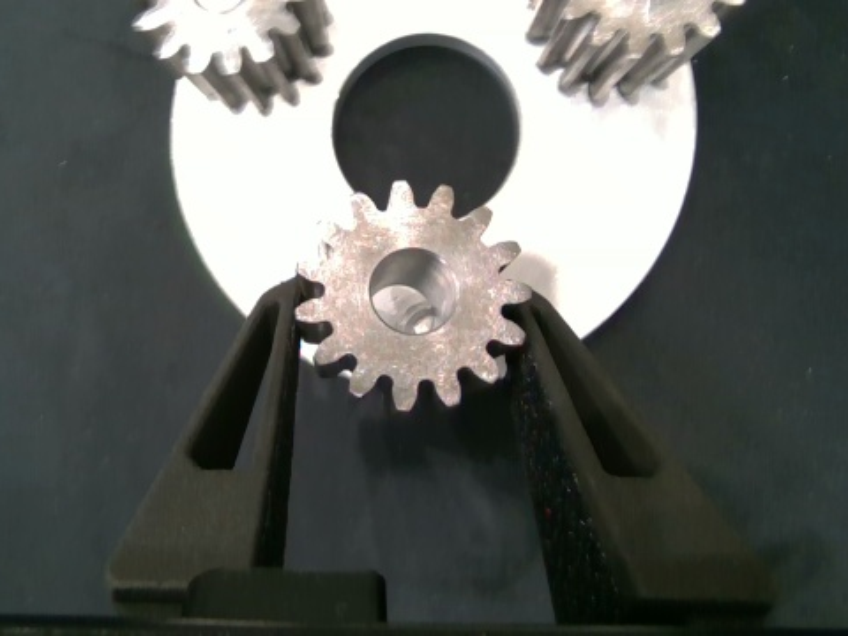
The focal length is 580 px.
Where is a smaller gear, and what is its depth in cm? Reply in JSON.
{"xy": [239, 45], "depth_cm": 13.2}
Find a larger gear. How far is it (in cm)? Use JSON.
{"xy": [405, 271], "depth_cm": 11.5}
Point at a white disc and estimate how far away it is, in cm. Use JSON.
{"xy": [585, 204], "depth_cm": 15.2}
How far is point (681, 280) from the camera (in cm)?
15.7
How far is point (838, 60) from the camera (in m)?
0.152
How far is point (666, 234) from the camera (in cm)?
15.1
